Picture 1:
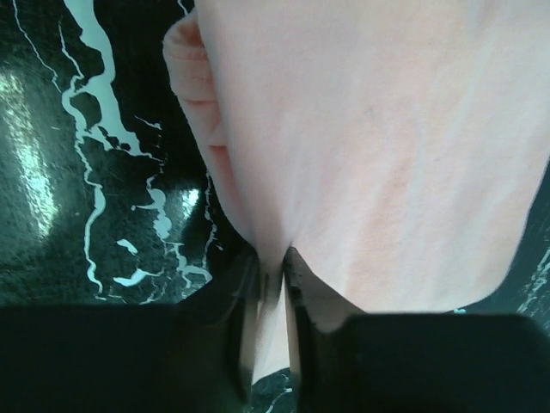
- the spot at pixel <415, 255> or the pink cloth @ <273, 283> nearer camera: the pink cloth @ <273, 283>
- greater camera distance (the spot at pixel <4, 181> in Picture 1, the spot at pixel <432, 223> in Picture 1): the spot at pixel <432, 223> in Picture 1
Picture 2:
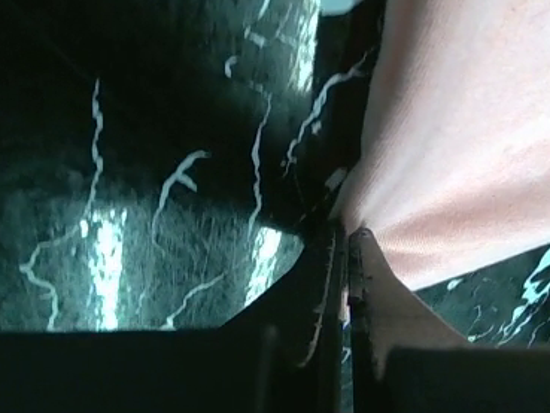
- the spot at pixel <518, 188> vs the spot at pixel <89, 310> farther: the spot at pixel <518, 188>
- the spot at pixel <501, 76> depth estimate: 13 cm
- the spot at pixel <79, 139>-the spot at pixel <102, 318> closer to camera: the spot at pixel <79, 139>
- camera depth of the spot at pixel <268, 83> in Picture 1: 14 cm
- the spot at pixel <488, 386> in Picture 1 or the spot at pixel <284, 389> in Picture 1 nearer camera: the spot at pixel <488, 386> in Picture 1
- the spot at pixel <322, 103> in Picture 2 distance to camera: 12 cm
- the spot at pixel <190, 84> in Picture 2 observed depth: 11 cm
